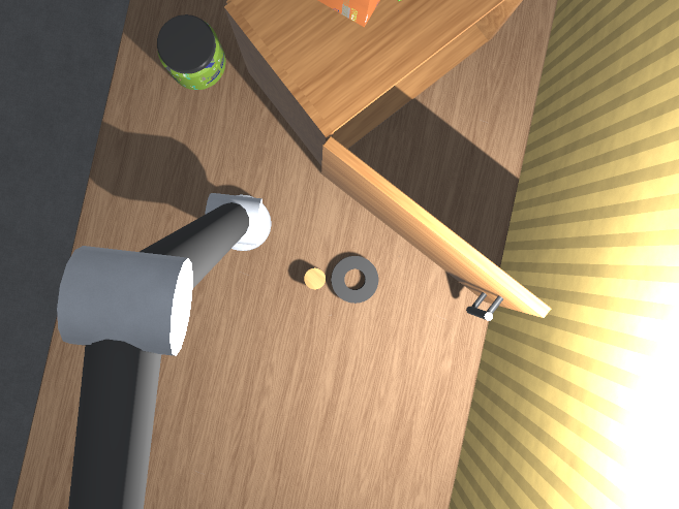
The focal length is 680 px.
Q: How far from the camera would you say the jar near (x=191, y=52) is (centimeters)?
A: 94.5
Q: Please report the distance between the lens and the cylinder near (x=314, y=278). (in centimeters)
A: 100.7
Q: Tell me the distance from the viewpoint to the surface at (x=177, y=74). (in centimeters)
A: 96.3
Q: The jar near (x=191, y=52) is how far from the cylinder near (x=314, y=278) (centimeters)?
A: 36.9
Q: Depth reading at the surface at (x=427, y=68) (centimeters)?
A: 104.3
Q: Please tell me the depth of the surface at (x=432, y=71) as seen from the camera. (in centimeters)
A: 104.3
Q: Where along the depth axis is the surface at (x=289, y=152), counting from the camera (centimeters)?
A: 104.7
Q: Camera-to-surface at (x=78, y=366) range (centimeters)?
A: 103.5
